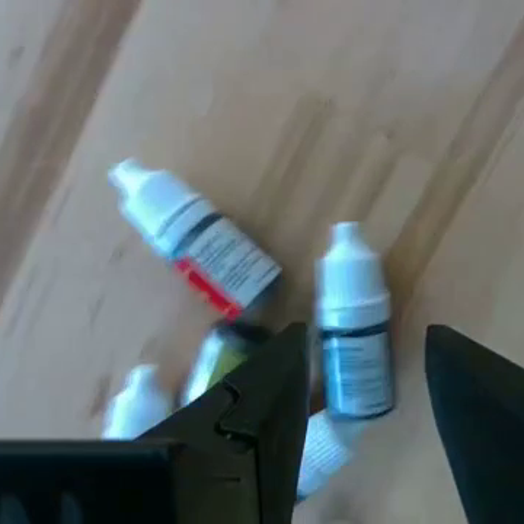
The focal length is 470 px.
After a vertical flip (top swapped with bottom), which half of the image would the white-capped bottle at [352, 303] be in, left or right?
right
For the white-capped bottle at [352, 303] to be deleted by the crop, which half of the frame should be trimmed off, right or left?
right
